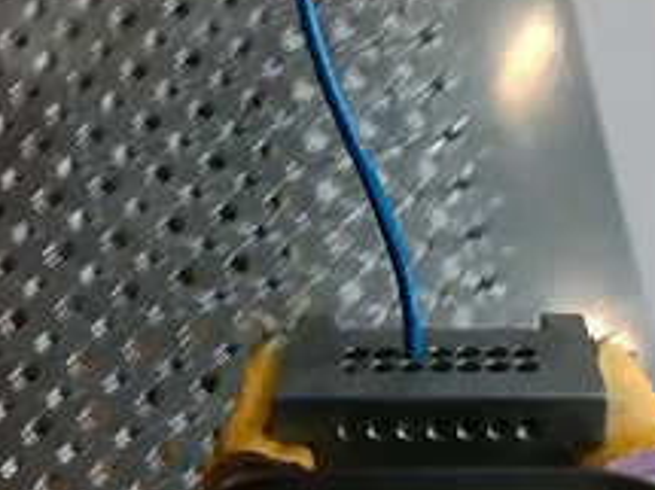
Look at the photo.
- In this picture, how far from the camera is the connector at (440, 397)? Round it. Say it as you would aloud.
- Eleven centimetres
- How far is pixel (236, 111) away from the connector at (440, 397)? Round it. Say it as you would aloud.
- Twenty-six centimetres
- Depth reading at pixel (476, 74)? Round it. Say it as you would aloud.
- Thirty-six centimetres
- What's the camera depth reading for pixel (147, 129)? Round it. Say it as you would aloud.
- Thirty-six centimetres
